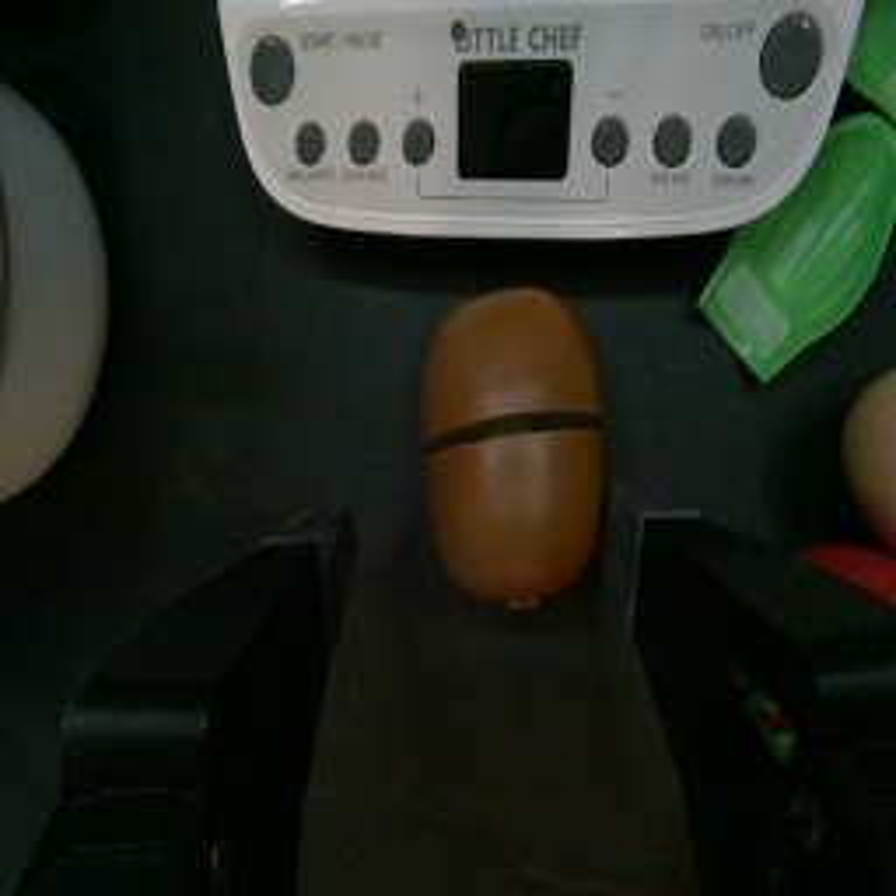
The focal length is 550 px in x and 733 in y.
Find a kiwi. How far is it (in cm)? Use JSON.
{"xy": [516, 439], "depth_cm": 13.4}
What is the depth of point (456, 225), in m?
0.148
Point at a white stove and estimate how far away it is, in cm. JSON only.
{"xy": [530, 106], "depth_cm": 13.7}
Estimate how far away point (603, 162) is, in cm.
14.0
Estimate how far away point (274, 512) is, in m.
0.178
